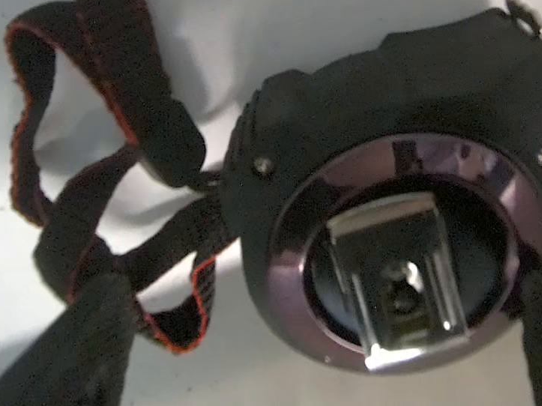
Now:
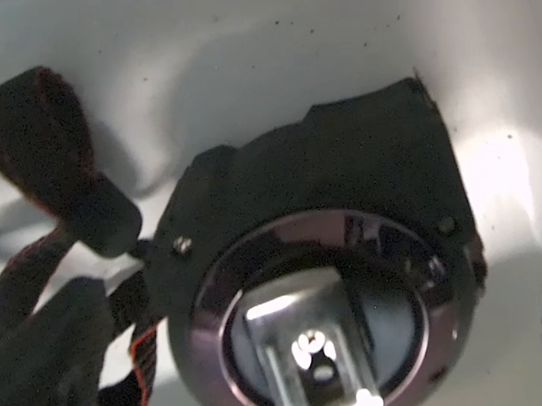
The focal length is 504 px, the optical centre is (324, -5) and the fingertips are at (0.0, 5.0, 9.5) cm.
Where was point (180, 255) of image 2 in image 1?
[261, 175]
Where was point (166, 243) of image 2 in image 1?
[245, 162]
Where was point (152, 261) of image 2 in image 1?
[229, 180]
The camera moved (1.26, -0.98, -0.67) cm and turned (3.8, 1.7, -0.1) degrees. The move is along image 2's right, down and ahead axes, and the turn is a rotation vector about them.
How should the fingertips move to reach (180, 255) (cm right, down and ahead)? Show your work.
Same point in image 1: (261, 175)
Lens distortion: small
Without the rotation = (261, 175) rotated by (-3.8, -1.7, 0.1) degrees = (244, 214)
Disparity in x = 244 - 180 = 64 px
Pixels from centre = 244 - 324 = -80 px
Depth = (focal length · move right - pixels from centre · move ahead) / disparity = (504 · 1.26 - (-80) · (-0.67)) / 64 = (635.04 - 53.6) / 64 = 581.44 / 64 = 9.1 cm
Right of the camera ≈ -2.6 cm
Down from the camera ≈ 4.4 cm
Offset = (right, down, depth) - fingertips = (-2.6, 4.4, 9.1) - (0.0, 5.0, 9.5) = (-2.6, -0.6, -0.4) cm
Between the fingers? maybe
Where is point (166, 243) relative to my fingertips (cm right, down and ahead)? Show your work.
Same point in image 1: (245, 162)
Lens distortion: small
Without the rotation = (245, 162) rotated by (-3.8, -1.7, 0.1) degrees = (227, 201)
Disparity in x = 227 - 166 = 61 px
Pixels from centre = 227 - 324 = -97 px
Depth = (focal length · move right - pixels from centre · move ahead) / disparity = (504 · 1.26 - (-97) · (-0.67)) / 61 = (635.04 - 64.99) / 61 = 570.05 / 61 = 9.3 cm
Right of the camera ≈ -2.9 cm
Down from the camera ≈ 4.3 cm
Offset = (right, down, depth) - fingertips = (-2.9, 4.3, 9.3) - (0.0, 5.0, 9.5) = (-2.9, -0.7, -0.2) cm
Between the fingers? maybe
